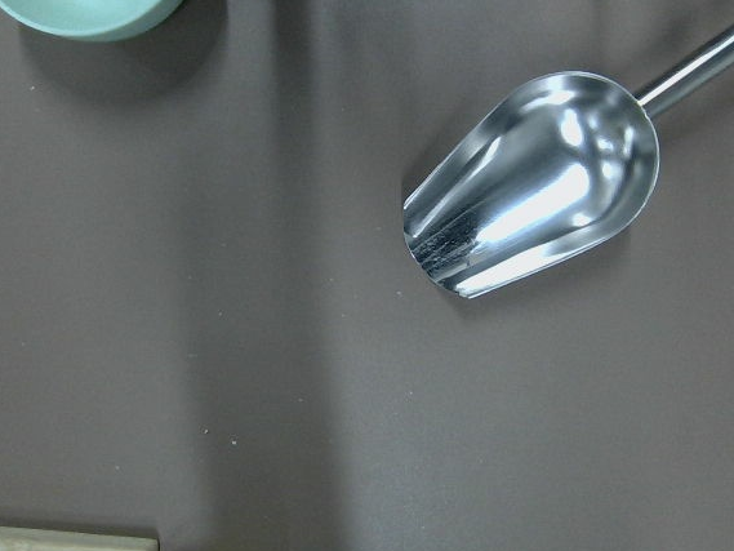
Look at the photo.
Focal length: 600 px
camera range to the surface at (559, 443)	373 mm.
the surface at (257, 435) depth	383 mm.
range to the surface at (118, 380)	386 mm.
